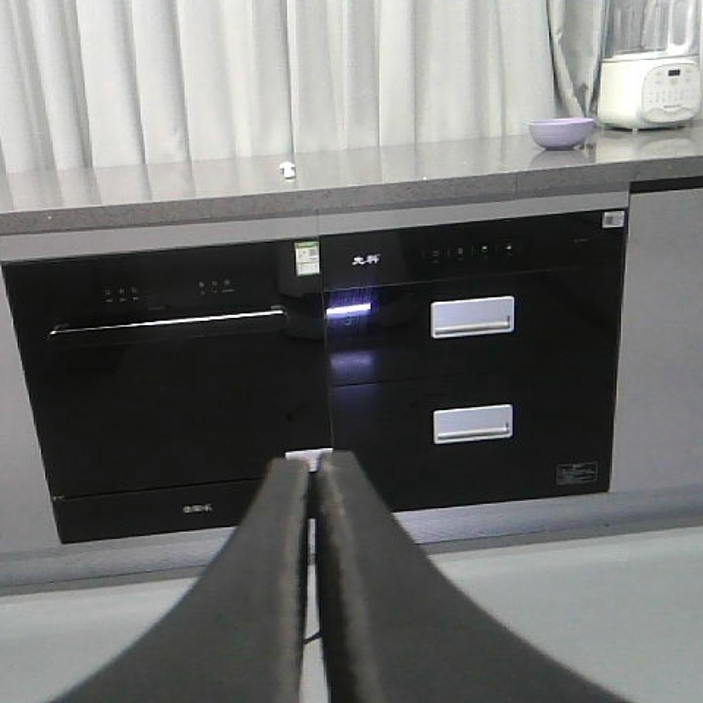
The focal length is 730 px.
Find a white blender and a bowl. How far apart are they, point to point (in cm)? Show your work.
White blender: at (651, 69), depth ≈ 169.6 cm
Bowl: at (563, 132), depth ≈ 152.0 cm
Offset across the image ≈ 32.3 cm
Depth offset = 169.6 - 152.0 = 17.6 cm
Straight-line distance = √(offset across the image² + depth offset²) = √(32.3² + 17.6²) = 36.8 cm
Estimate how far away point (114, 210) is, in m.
1.309
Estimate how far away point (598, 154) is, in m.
1.435
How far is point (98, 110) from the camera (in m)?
1.863
